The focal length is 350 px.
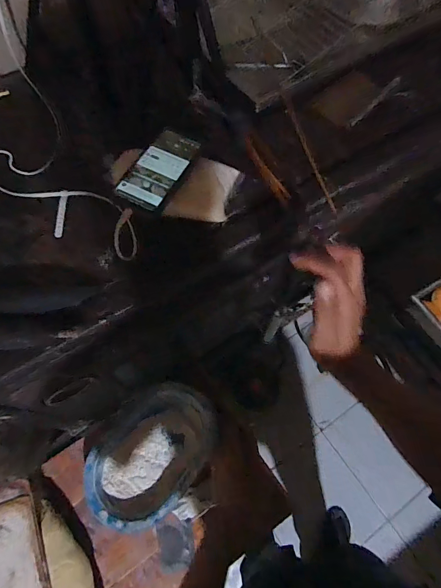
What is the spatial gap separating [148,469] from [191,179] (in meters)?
0.724

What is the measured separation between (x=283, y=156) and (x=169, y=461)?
0.764 metres

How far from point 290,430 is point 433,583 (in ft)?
1.922

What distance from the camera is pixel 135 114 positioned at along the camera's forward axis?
56.0 centimetres

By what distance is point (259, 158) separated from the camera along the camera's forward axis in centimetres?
58.6

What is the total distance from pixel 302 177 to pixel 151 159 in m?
0.248

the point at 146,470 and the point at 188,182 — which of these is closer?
the point at 188,182

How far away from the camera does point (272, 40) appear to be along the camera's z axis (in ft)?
2.234

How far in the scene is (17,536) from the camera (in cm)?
71.1

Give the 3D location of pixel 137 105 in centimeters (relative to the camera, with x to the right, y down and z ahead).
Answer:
(-13.4, -30.3, 55.8)

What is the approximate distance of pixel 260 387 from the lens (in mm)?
1202

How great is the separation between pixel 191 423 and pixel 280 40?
0.897 meters

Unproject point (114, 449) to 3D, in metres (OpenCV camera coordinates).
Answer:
(-0.267, 0.392, 0.877)

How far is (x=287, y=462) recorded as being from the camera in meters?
1.236

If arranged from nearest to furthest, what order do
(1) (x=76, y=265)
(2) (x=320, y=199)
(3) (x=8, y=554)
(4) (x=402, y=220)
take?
(1) (x=76, y=265), (2) (x=320, y=199), (3) (x=8, y=554), (4) (x=402, y=220)

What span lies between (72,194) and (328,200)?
1.409 ft

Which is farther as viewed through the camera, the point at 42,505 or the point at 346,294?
the point at 42,505

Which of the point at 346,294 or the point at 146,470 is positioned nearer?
the point at 346,294

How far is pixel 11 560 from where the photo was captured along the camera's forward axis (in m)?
0.698

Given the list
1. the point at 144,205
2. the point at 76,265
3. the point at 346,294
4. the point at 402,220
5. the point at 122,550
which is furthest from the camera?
the point at 402,220

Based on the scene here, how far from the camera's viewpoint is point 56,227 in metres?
0.552

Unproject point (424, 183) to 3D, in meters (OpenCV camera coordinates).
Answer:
(0.540, -0.294, 0.943)

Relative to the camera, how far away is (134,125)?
22.24 inches
